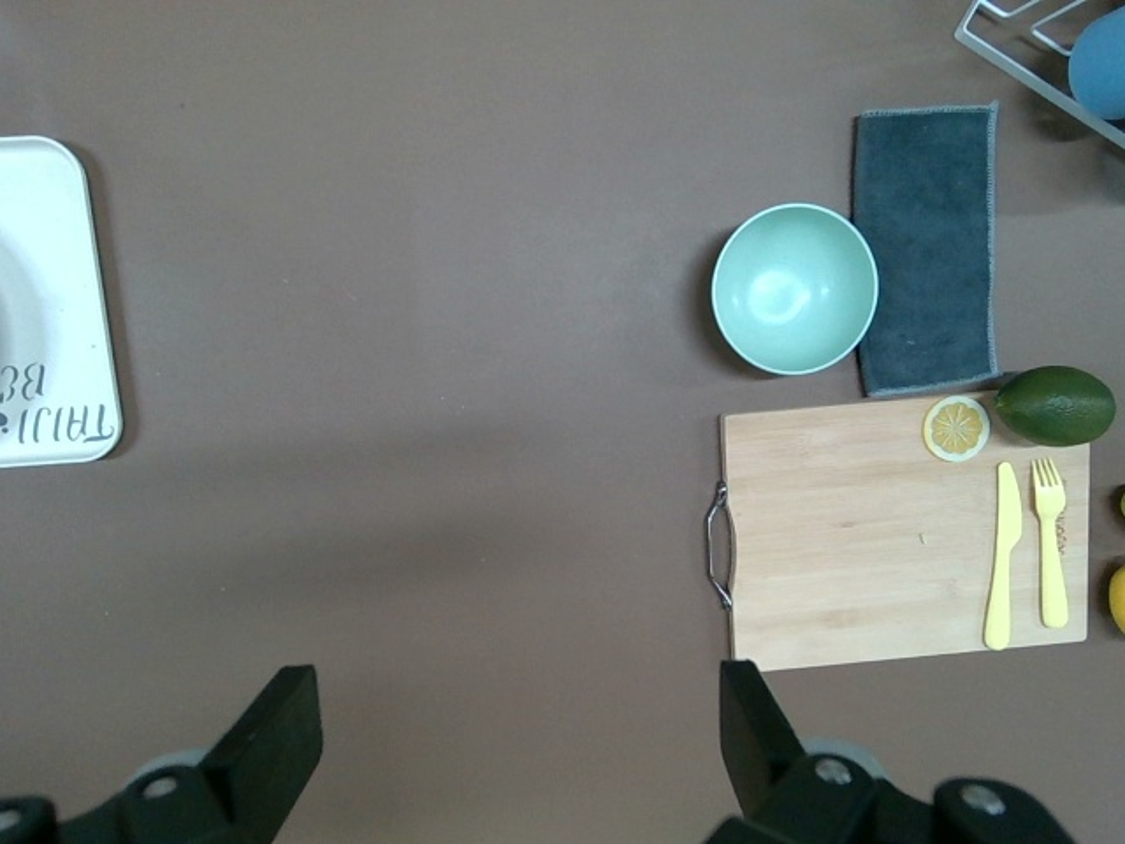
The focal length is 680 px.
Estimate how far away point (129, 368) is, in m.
0.576
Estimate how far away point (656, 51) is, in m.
0.560
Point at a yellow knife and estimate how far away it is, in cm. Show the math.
Location: (1009, 510)
Edge pixels: (997, 649), (1012, 465)
Size in pixels = √((1012 - 997)² + (649 - 465)²) = 185 px
True size ≈ 17.0 cm
Depth = focal length · true size / size in pixels = 680 · 17.0 / 185 = 62.5 cm
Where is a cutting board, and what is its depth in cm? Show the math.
Location: (865, 537)
Edge pixels: (733, 541), (1088, 516)
Size in pixels = √((1088 - 733)² + (541 - 516)²) = 356 px
True size ≈ 32.4 cm
Depth = focal length · true size / size in pixels = 680 · 32.4 / 356 = 61.9 cm
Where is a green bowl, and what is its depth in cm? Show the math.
Location: (795, 285)
Edge pixels: (795, 204), (795, 373)
Size in pixels = 373 - 204 = 169 px
True size ≈ 13.4 cm
Depth = focal length · true size / size in pixels = 680 · 13.4 / 169 = 53.9 cm
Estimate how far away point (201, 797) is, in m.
0.101
